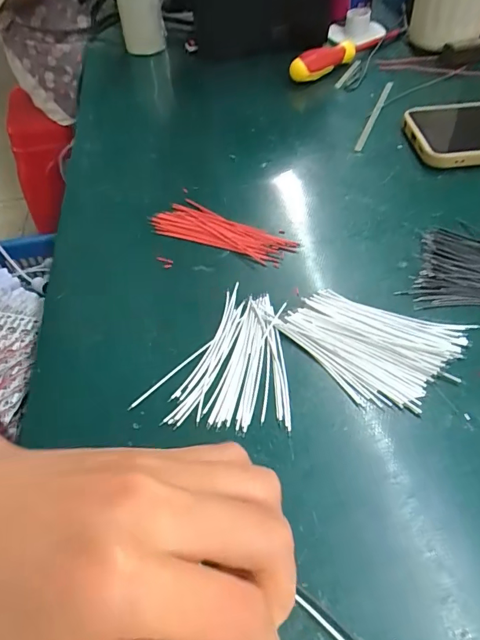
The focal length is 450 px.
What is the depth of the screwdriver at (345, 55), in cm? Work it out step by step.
Edge pixels: (289, 69), (403, 31)
True span parallel to the image plane ≈ 12.9 cm
Span in pixels = √((403 - 289)² + (69 - 31)²) = 120 px
Depth = focal length × true span / span in pixels = 450 × 12.9 / 120 = 48.4 cm
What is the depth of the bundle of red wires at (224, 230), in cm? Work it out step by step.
Edge pixels: (161, 212), (296, 251)
True span parallel to the image plane ≈ 9.8 cm
Span in pixels = √((296 - 161)² + (251 - 212)²) = 141 px
Depth = focal length × true span / span in pixels = 450 × 9.8 / 141 = 31.3 cm
